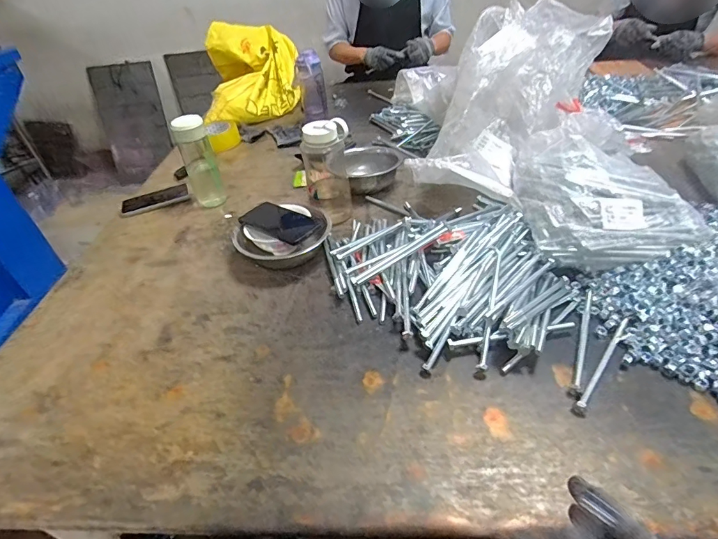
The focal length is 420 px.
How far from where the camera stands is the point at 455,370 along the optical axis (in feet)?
1.958

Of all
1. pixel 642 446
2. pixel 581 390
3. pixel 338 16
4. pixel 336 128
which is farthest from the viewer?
pixel 338 16

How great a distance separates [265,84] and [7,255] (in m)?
1.206

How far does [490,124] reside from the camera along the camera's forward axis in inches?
36.00

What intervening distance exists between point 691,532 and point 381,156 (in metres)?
0.892

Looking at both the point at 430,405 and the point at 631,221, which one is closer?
the point at 430,405

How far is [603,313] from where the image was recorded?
63.9 cm

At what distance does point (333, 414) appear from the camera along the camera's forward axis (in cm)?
55.8

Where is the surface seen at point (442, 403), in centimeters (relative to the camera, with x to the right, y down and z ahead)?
(11.1, 17.8, 55.6)

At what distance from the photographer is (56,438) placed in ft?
1.870

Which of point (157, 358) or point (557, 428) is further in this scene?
point (157, 358)

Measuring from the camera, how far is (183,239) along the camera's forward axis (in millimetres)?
905

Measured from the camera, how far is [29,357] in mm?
678

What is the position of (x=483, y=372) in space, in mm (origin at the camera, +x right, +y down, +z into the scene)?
(174, 144, 585)

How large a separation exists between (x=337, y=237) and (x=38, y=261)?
1.561m

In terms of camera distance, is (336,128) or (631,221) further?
(336,128)

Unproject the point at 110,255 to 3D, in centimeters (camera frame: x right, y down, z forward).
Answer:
(-53.0, -2.9, 89.4)

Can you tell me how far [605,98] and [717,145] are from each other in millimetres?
491

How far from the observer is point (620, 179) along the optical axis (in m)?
0.743

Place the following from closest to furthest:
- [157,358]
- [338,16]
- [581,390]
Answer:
[581,390] → [157,358] → [338,16]

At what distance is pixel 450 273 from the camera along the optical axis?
2.302 feet

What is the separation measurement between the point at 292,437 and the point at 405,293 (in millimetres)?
281

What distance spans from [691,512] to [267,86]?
1.485m
